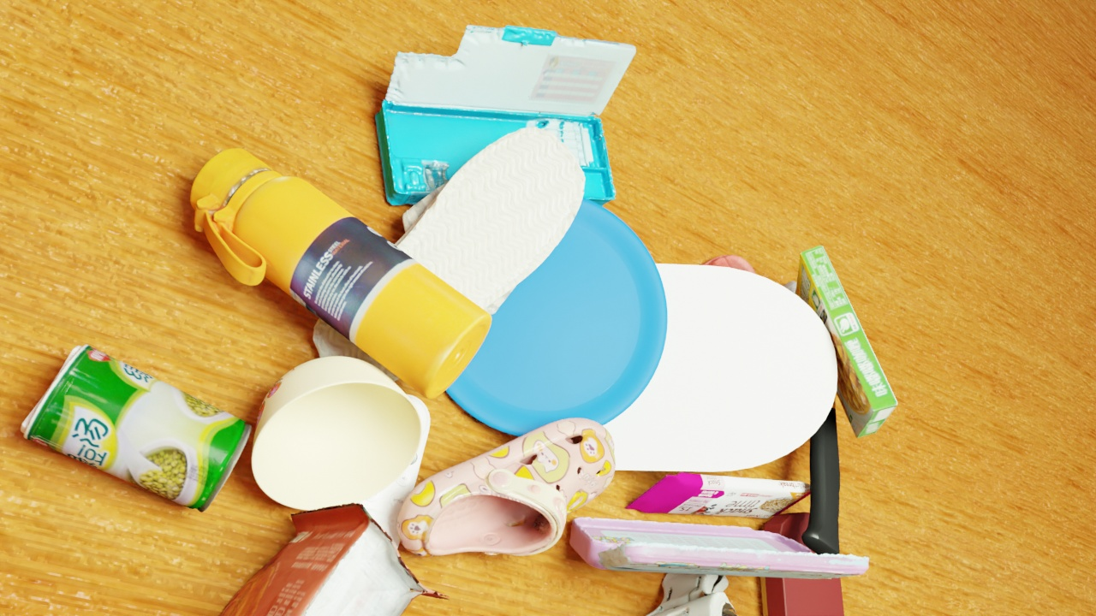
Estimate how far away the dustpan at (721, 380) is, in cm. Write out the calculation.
Edges: (605, 424), (823, 423)
True size across the line of sight: about 20.9 cm
Size in the image = sqrt((823 - 605)^2 + (424 - 423)^2) = 218 px
Focal length: about 790 px
Depth = focal length * true size / size in the image = 790 * 20.9 / 218 = 75.7 cm
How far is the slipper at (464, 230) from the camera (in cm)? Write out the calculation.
Edges: (545, 128), (322, 357)
True size across the line of sight: about 26.7 cm
Size in the image = sqrt((545 - 322)^2 + (357 - 128)^2) = 320 px
Depth = focal length * true size / size in the image = 790 * 26.7 / 320 = 65.9 cm
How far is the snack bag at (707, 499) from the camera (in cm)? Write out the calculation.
Edges: (627, 507), (809, 487)
True size across the line of sight: about 17.6 cm
Size in the image = sqrt((809 - 627)^2 + (507 - 487)^2) = 183 px
Depth = focal length * true size / size in the image = 790 * 17.6 / 183 = 76.0 cm
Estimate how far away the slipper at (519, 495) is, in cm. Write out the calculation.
Edges: (401, 546), (613, 451)
True size across the line of sight: about 18.4 cm
Size in the image = sqrt((613 - 401)^2 + (546 - 451)^2) = 232 px
Depth = focal length * true size / size in the image = 790 * 18.4 / 232 = 62.7 cm
